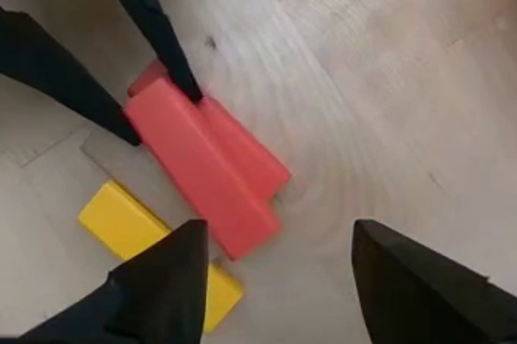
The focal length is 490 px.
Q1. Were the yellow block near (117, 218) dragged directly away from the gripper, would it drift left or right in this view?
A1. Left

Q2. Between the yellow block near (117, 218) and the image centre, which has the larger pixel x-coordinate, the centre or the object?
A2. The centre

